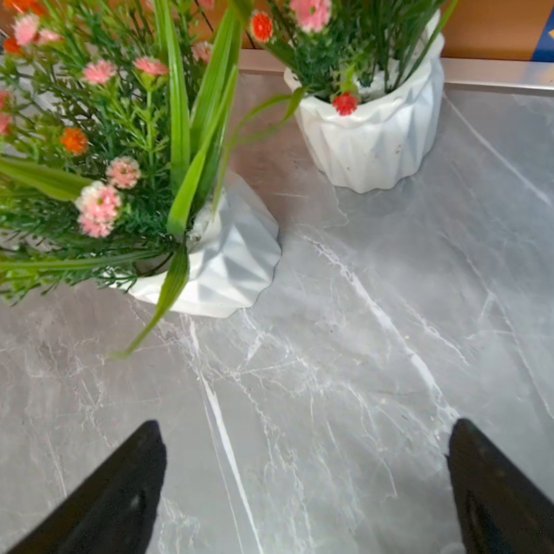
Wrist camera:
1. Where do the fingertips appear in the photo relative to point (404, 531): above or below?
Above
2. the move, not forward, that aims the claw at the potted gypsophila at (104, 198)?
Left by 6.1 cm, up by 5.2 cm
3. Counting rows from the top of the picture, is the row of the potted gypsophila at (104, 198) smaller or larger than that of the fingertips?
Smaller
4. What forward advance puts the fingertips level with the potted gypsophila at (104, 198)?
3.5 cm
